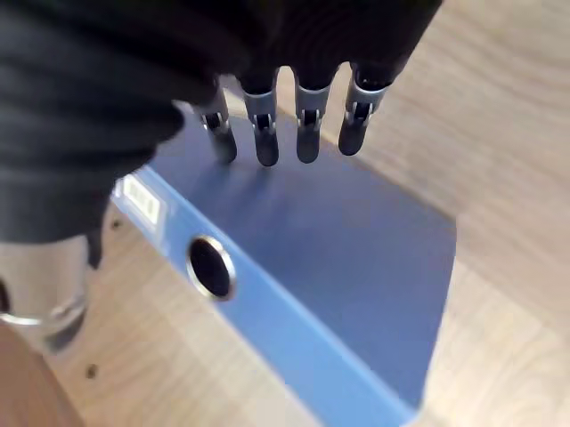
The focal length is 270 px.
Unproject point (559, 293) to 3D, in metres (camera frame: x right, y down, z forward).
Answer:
(0.200, 0.049, 0.188)

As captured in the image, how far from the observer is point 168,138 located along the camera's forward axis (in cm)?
5.8

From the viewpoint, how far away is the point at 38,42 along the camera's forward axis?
0.035 metres

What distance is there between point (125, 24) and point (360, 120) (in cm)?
10.8

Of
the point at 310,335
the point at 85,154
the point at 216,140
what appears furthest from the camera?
the point at 216,140

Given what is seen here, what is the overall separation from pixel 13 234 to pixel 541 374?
1.292 ft

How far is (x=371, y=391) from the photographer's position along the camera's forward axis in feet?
0.326

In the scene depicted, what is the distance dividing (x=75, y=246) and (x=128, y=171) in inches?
1.90

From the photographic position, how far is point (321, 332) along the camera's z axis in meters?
0.108

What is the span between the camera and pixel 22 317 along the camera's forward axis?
0.105m

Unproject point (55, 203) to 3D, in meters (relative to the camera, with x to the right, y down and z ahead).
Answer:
(-0.050, -0.005, 0.061)

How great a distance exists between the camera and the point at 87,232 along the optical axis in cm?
7.4

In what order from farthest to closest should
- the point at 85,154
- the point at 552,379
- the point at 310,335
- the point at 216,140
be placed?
the point at 552,379
the point at 216,140
the point at 310,335
the point at 85,154

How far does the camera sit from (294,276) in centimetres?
12.0

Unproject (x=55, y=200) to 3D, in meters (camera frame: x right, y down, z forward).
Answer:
(-0.050, -0.005, 0.061)

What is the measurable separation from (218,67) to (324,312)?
9.5 cm

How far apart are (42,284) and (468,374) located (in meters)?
0.351

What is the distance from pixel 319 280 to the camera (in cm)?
12.2

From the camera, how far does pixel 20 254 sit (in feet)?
0.274

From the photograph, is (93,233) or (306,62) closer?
(306,62)

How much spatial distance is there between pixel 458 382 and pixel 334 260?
25.0 cm

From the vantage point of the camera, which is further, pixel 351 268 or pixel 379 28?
pixel 351 268

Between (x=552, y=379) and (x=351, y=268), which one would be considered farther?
(x=552, y=379)
